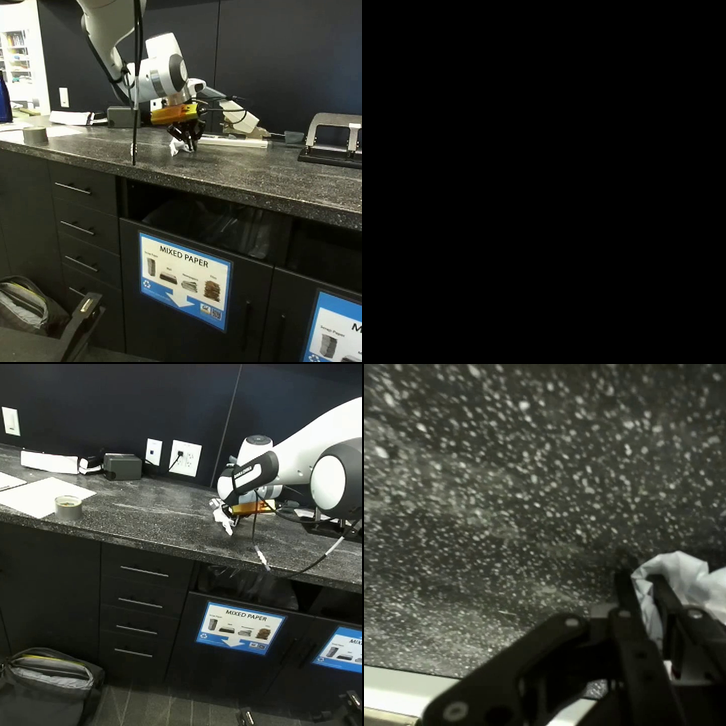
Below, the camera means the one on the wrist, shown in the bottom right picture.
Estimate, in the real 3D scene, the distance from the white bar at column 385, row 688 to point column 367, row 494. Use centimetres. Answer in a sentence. The estimated distance from point column 367, row 494 to the white bar at column 385, row 688 is 18.0 centimetres.
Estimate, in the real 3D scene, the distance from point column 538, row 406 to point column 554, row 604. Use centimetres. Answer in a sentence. The estimated distance from point column 554, row 604 to point column 538, row 406 is 10.6 centimetres.
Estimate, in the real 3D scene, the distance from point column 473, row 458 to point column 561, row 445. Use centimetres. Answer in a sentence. The estimated distance from point column 561, row 445 to point column 473, row 458 is 3.8 centimetres.
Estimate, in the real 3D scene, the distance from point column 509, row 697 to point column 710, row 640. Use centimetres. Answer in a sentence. The estimated distance from point column 710, row 640 to point column 509, row 697 is 5.6 centimetres.
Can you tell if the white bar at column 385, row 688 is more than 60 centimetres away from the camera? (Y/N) N
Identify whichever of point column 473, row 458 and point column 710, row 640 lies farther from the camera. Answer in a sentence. Between point column 473, row 458 and point column 710, row 640, the object deeper in the scene is point column 473, row 458.
